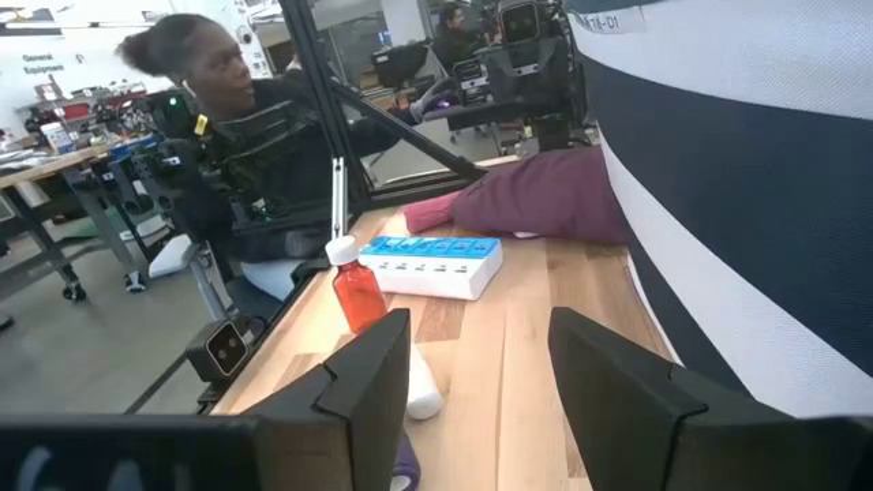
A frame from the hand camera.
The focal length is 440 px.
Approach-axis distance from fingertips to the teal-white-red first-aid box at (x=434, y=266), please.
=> 35.7 centimetres
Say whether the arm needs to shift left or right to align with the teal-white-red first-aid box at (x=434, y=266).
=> left
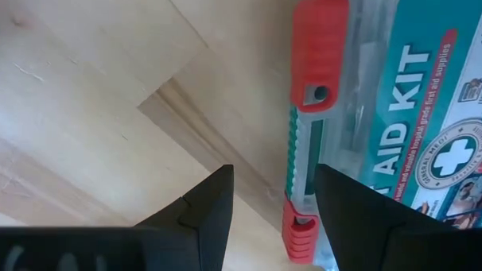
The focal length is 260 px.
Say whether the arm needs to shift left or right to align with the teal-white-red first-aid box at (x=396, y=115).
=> right
